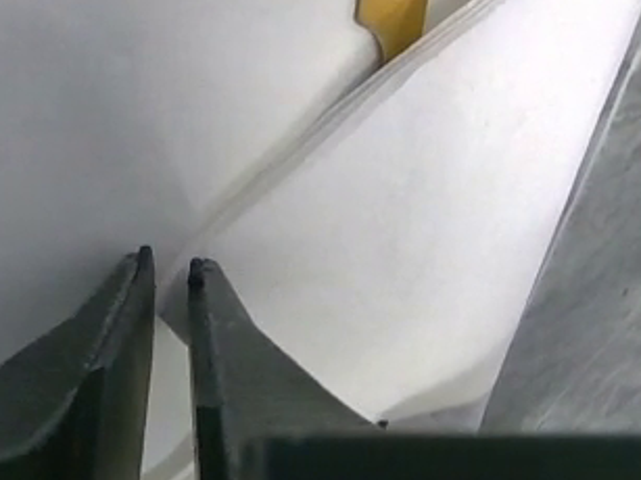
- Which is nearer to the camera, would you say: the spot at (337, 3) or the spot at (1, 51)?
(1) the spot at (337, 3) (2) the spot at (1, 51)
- (2)
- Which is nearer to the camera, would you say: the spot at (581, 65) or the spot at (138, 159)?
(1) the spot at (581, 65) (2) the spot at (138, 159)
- (2)
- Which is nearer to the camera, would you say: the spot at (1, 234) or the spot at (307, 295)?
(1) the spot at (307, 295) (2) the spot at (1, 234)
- (2)
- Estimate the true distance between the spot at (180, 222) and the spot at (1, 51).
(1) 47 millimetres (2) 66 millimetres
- (1)
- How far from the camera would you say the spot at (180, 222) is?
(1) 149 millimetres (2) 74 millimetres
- (1)
